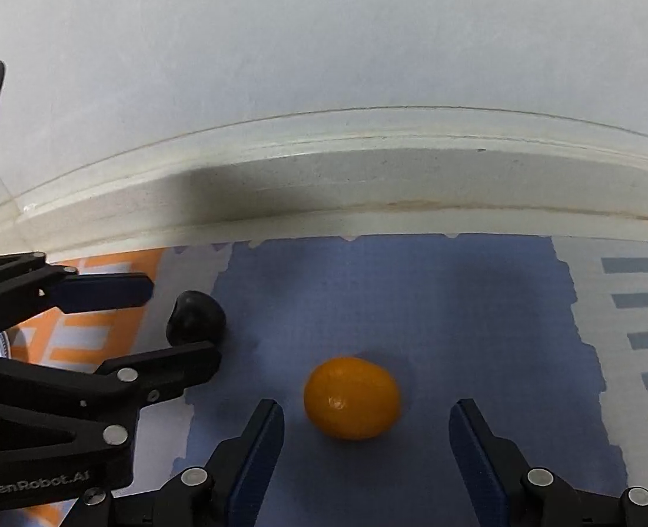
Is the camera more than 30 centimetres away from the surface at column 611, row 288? No.
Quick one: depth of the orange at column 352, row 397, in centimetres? It's 11.7 centimetres away.
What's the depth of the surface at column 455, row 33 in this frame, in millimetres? Approximately 153 millimetres.
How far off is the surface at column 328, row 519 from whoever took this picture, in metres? Close to 0.109 metres.
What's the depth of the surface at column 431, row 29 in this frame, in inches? It's about 6.1 inches away.
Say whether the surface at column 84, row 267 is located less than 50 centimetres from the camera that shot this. Yes.
